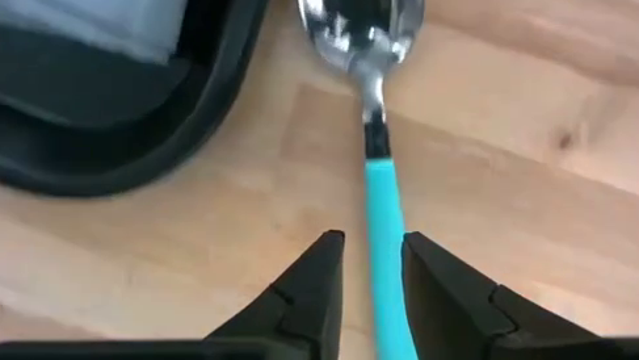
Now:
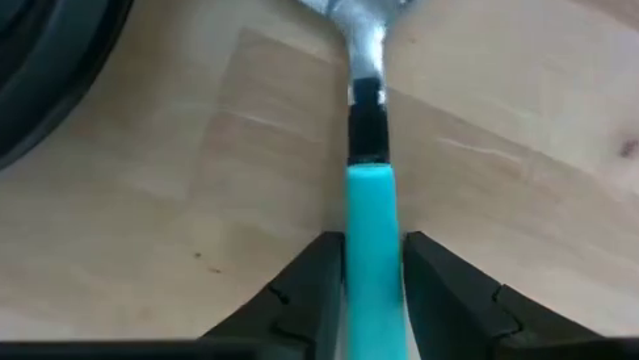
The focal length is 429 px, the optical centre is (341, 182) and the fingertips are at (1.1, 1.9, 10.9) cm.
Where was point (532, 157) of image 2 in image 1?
[495, 152]
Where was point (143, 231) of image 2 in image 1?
[244, 213]
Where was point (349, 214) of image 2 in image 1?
[368, 195]
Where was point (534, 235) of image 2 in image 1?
[504, 208]
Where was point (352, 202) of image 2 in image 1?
[368, 186]
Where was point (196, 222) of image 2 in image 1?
[275, 205]
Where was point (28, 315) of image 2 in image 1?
[174, 271]
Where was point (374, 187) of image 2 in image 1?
[382, 174]
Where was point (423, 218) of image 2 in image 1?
[423, 199]
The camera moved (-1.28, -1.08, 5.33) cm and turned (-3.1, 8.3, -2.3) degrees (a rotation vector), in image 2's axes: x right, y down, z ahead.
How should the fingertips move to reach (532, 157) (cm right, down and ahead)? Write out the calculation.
Same point in image 1: (495, 152)
Lens distortion: small
Corrected for the turn = (495, 152) rotated by (3.1, -8.3, 2.3) degrees = (430, 135)
Parallax in x = 430 - 532 = -102 px
Pixels from centre = 430 - 341 = 89 px
Depth = (focal length * move right - pixels from centre * move ahead) / parallax = (429 * (-1.28) - 89 * 5.33) / (-102) = (-549.12 - 474.37) / (-102) = -1023.49 / (-102) = 10.0 cm
Right of the camera = (x - centre x) * depth / focal length = (532 - 341) * 10.0 / 429 = 4.5 cm
Down from the camera = (y - centre y) * depth / focal length = (157 - 182) * 10.0 / 429 = -0.6 cm
Offset = (right, down, depth) - fingertips = (4.5, -0.6, 10.0) - (1.1, 1.9, 10.9) = (3.4, -2.5, -0.9) cm
Between the fingers? no
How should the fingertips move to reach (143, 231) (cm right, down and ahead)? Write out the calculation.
Same point in image 1: (244, 213)
Lens distortion: small
Corrected for the turn = (244, 213) rotated by (3.1, -8.3, 2.3) degrees = (176, 185)
Parallax in y = 185 - 231 = -46 px
Pixels from centre = 185 - 182 = 3 px
Depth = (focal length * move down - pixels from centre * move ahead) / parallax = (429 * (-1.08) - 3 * 5.33) / (-46) = (-463.32 - 15.99) / (-46) = -479.31 / (-46) = 10.4 cm
Right of the camera = (x - centre x) * depth / focal length = (143 - 341) * 10.4 / 429 = -4.8 cm
Down from the camera = (y - centre y) * depth / focal length = (231 - 182) * 10.4 / 429 = 1.2 cm
Offset = (right, down, depth) - fingertips = (-4.8, 1.2, 10.4) - (1.1, 1.9, 10.9) = (-5.9, -0.7, -0.5) cm
Between the fingers? no
